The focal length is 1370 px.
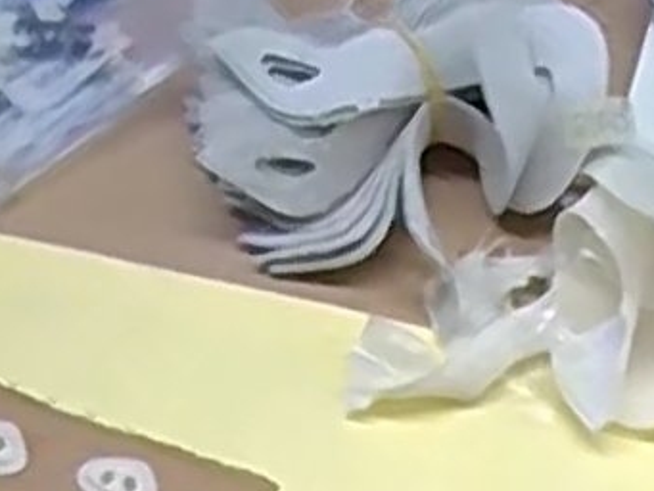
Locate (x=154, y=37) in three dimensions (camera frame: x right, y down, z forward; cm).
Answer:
(-5.8, -7.1, 47.5)

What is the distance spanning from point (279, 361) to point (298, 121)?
75mm

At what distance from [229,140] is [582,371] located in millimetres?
131

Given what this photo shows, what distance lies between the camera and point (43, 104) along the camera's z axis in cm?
48.3

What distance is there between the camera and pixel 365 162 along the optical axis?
17.20 inches

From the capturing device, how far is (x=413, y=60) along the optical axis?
429 millimetres

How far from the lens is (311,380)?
16.26 inches

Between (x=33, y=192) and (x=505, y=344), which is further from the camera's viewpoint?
(x=33, y=192)

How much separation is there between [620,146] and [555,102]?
0.102ft

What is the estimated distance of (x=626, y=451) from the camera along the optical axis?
0.39 meters

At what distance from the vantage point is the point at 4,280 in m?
0.44

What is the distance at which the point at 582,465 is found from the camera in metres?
0.39

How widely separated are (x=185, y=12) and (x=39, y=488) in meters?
0.16

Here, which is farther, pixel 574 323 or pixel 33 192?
pixel 33 192

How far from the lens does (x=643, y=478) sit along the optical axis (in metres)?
0.39

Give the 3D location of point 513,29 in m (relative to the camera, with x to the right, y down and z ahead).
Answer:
(0.057, -0.067, 0.420)

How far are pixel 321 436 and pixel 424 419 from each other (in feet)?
0.10

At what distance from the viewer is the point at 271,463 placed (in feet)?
1.32

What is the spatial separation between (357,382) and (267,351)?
0.102 feet

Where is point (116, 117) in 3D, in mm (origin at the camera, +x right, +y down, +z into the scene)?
(-71, -43, 474)
